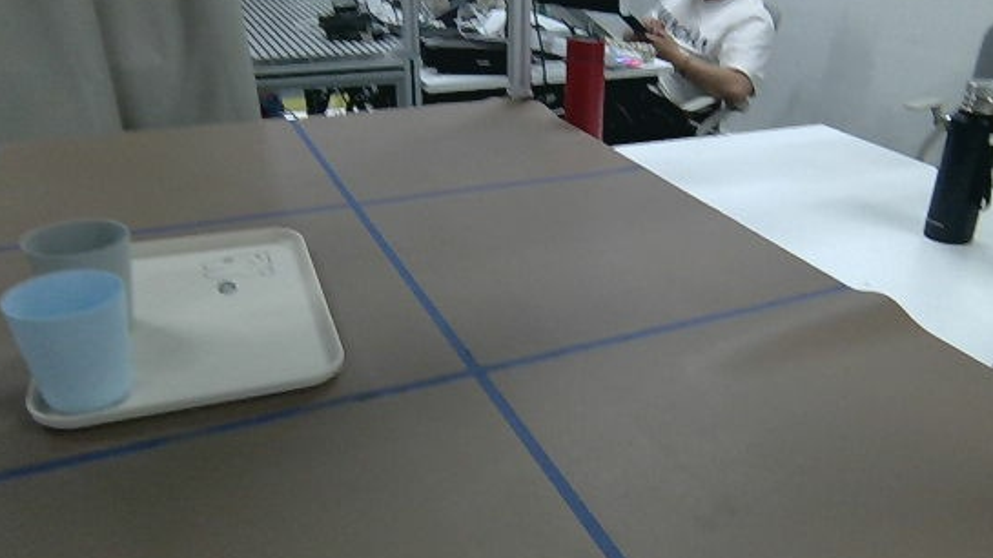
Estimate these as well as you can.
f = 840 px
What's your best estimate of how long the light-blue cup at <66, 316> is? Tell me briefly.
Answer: Tip to tip, the light-blue cup at <66, 316> measures about 10.5 cm.
